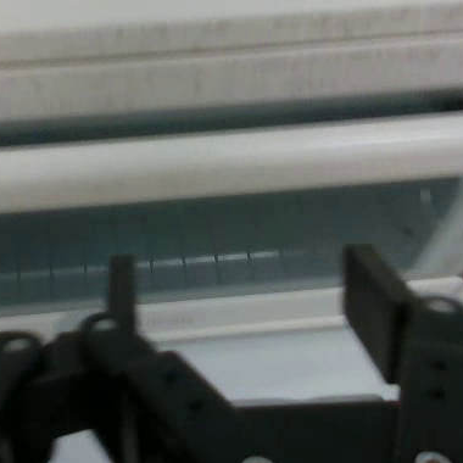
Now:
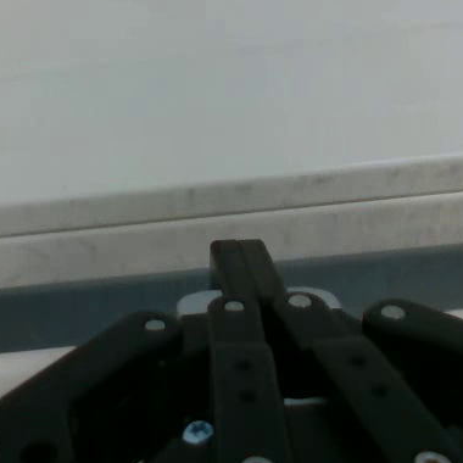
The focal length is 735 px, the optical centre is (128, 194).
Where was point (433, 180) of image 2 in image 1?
[309, 31]
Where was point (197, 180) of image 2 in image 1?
[124, 22]
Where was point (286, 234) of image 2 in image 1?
[196, 82]
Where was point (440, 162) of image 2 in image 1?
[314, 14]
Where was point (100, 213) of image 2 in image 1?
[44, 49]
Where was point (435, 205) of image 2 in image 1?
[312, 56]
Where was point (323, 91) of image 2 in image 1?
out of view
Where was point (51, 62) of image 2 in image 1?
out of view
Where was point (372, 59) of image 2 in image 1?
out of view
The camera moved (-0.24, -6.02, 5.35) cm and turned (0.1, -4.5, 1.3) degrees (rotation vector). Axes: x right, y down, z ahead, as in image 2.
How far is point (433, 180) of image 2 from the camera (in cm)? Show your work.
Match in image 1: (309, 31)
Lens distortion: small
Without the rotation = (309, 31) rotated by (-0.1, 4.5, -1.3) degrees = (368, 24)
Shift in y = 24 − 180 = -156 px
Pixels from centre = 24 − 194 = -170 px
Depth = (focal length × move down − pixels from centre × move ahead) / shift = (735 × (-6.02) − (-170) × 5.35) / (-156) = (-4424.7 − (-909.5)) / (-156) = -3515.2 / (-156) = 22.5 cm
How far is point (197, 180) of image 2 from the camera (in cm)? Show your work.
Match in image 1: (124, 22)
Lens distortion: small
Without the rotation = (124, 22) rotated by (-0.1, 4.5, -1.3) degrees = (178, 22)
Shift in y = 22 − 180 = -158 px
Pixels from centre = 22 − 194 = -172 px
Depth = (focal length × move down − pixels from centre × move ahead) / shift = (735 × (-6.02) − (-172) × 5.35) / (-158) = (-4424.7 − (-920.2)) / (-158) = -3504.5 / (-158) = 22.2 cm
